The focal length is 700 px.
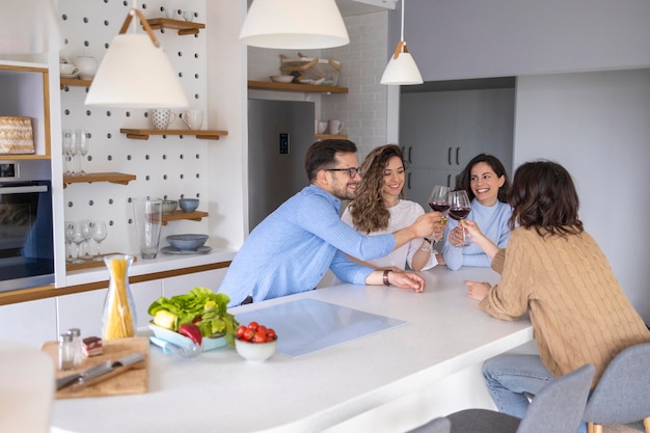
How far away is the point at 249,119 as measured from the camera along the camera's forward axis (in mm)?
5297

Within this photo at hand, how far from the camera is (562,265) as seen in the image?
253 centimetres

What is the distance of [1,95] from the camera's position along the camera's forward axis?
149 inches

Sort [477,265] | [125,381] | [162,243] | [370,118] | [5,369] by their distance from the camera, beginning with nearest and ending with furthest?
[5,369] < [125,381] < [477,265] < [162,243] < [370,118]

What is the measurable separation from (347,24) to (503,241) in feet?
10.6

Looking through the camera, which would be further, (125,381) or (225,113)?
(225,113)

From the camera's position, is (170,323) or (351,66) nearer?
(170,323)

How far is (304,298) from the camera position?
2916 mm

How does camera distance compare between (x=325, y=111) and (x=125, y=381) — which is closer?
(x=125, y=381)

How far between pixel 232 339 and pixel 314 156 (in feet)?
4.31

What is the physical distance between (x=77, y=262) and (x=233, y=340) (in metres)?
2.36

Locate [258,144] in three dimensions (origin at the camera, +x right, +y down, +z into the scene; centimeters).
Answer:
(-51, -55, 536)

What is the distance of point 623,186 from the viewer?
234 inches

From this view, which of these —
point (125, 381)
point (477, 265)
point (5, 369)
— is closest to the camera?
point (5, 369)

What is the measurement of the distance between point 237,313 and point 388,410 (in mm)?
650

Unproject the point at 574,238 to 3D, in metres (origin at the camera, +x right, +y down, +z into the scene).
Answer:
(0.93, 0.08, 2.63)

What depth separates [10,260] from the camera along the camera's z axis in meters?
3.71

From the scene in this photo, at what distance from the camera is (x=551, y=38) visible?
508cm

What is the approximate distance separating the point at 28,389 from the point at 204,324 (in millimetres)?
1398

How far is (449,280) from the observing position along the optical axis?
3340mm

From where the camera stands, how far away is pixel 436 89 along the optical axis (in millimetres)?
8156

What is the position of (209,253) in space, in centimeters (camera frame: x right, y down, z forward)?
(-78, 25, 475)

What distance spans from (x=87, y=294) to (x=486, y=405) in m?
2.31
